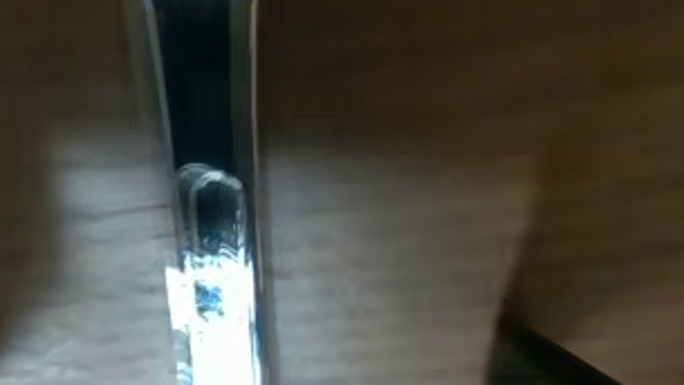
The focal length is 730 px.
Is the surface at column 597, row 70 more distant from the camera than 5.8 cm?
yes
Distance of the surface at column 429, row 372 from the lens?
about 10.4 cm
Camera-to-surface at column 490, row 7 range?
about 7.9 cm
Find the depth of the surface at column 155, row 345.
about 9.7 cm
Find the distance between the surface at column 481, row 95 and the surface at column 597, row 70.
about 1.3 cm
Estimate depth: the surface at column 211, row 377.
about 9.7 cm
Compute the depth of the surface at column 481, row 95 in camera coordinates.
about 8.4 cm
